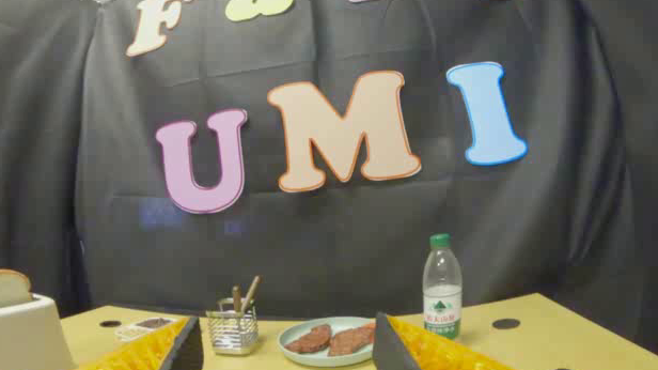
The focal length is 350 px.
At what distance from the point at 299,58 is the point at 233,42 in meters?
0.240

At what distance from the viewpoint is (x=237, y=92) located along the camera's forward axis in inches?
38.23

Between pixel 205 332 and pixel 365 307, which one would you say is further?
pixel 365 307

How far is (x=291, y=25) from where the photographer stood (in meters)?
0.961

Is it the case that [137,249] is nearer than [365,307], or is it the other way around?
[365,307]

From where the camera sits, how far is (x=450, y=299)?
0.492 meters

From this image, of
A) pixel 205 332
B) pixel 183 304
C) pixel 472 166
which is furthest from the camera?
pixel 183 304

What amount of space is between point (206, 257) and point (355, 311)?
45.0 centimetres

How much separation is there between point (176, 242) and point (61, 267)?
0.443 m

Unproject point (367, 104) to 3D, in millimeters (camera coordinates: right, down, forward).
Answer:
(106, -243, 900)

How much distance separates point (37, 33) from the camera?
2.685ft

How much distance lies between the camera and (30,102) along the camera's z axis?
81.9cm

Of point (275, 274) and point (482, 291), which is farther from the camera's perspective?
point (275, 274)

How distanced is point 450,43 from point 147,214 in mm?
1071

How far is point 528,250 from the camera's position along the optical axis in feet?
2.496

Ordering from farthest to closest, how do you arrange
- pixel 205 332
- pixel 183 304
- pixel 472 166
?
pixel 183 304, pixel 472 166, pixel 205 332

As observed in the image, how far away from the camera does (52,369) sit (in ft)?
1.037

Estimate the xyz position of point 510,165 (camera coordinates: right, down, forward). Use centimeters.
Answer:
(46.5, -5.7, 81.2)

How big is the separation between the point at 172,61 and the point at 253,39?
0.299 m

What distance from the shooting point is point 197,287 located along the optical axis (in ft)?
3.060

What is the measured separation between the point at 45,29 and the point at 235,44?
78.0 centimetres

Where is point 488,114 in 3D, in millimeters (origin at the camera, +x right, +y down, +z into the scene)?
(421, -207, 834)

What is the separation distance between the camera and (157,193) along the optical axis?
98.2cm
